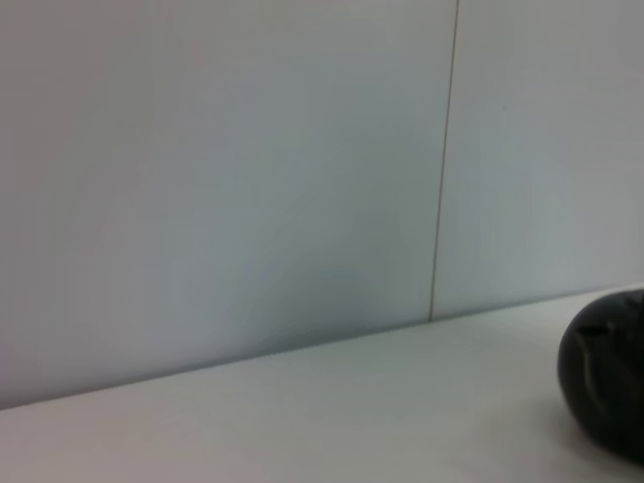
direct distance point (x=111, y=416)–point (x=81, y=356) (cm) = 6
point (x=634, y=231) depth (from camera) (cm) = 78
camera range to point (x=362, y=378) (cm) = 45
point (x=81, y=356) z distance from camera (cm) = 42
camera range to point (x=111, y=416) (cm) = 38
